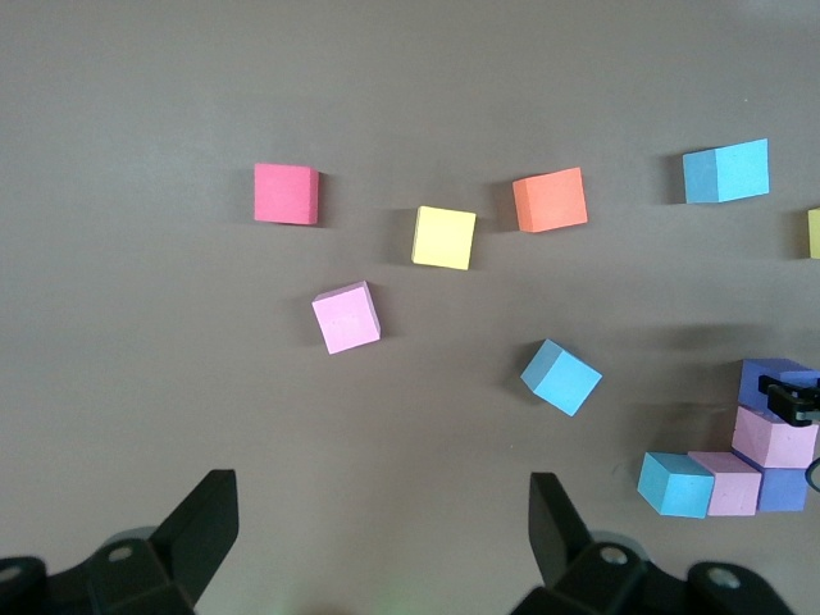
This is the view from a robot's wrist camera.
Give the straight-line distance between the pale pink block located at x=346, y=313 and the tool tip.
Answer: 0.400 m
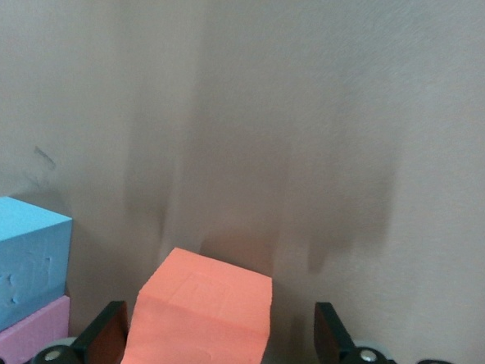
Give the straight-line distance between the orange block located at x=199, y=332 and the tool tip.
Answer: 0.033 m
